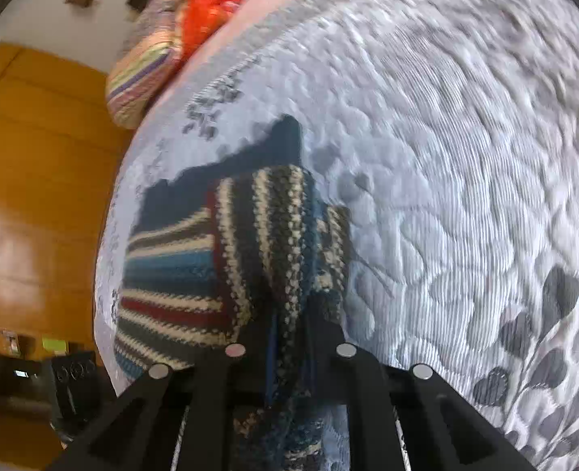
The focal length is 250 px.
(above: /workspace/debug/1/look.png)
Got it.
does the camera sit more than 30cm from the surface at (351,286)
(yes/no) no
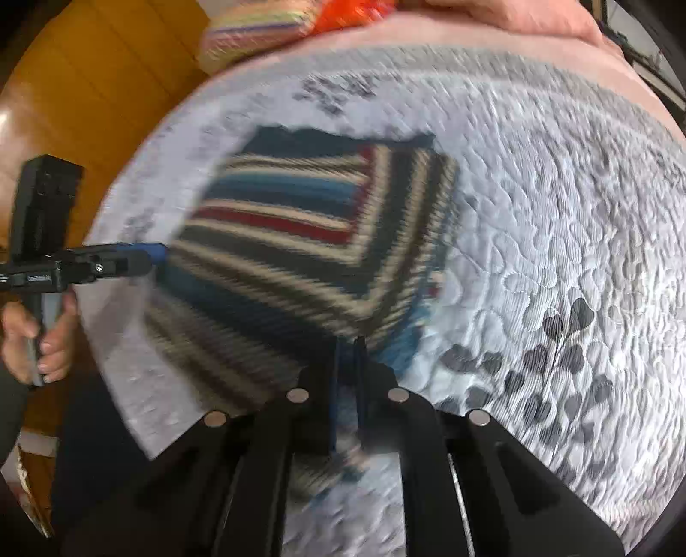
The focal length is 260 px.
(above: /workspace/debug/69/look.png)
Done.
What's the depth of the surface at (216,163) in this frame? approx. 33.8cm
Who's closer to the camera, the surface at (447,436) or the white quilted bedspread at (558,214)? the surface at (447,436)
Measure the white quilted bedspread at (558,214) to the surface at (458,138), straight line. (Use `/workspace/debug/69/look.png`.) approx. 12.5cm
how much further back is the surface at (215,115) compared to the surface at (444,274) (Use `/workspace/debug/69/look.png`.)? approx. 26.0cm
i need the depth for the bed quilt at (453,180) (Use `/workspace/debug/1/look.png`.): approx. 10.4cm
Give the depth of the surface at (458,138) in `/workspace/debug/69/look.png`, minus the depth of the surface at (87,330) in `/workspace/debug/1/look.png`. -114.4cm
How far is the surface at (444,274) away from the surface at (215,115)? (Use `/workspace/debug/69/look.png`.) approx. 56.2cm
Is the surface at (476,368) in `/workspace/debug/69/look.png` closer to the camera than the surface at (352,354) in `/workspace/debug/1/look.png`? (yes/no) no
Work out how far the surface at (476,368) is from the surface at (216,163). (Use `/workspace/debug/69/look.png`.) approx. 41.1cm
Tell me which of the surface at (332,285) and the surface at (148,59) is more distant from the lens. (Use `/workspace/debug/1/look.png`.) the surface at (148,59)
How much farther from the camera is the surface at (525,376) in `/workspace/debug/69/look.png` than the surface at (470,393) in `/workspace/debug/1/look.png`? 6.3cm
